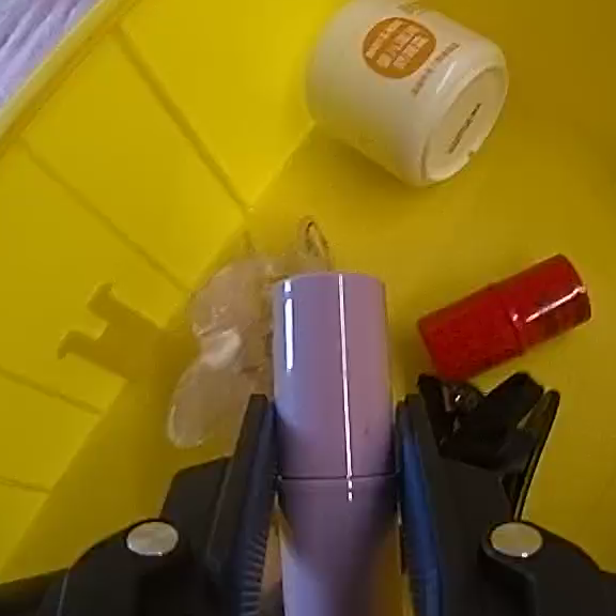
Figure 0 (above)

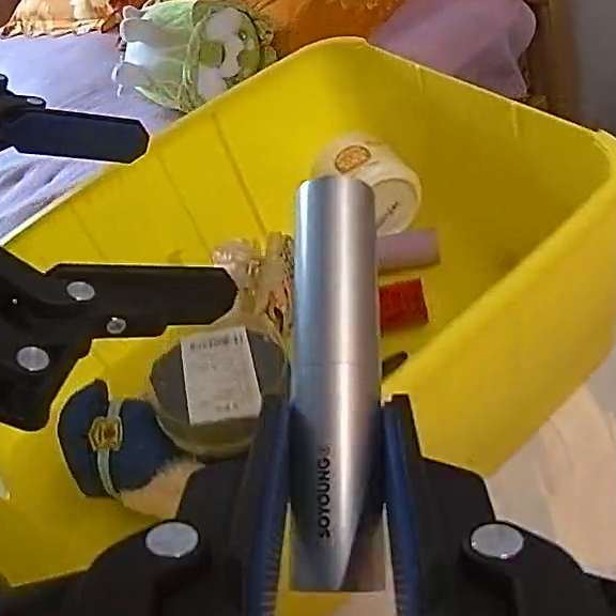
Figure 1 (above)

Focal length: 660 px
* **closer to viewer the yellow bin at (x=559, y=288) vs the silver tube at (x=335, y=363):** The silver tube.
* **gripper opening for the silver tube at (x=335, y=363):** 17 millimeters.
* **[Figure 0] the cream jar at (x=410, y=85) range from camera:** 201 millimeters.
